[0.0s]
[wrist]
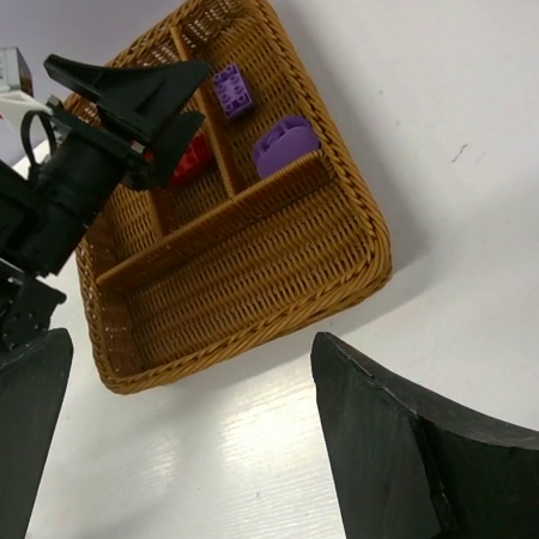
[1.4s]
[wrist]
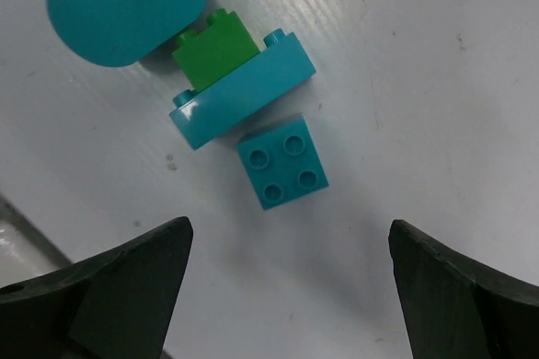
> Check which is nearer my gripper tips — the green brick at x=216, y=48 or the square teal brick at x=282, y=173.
the square teal brick
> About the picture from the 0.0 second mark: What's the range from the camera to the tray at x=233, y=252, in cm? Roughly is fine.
48 cm
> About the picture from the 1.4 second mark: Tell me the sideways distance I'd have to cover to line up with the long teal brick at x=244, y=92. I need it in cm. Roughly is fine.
left: 2 cm
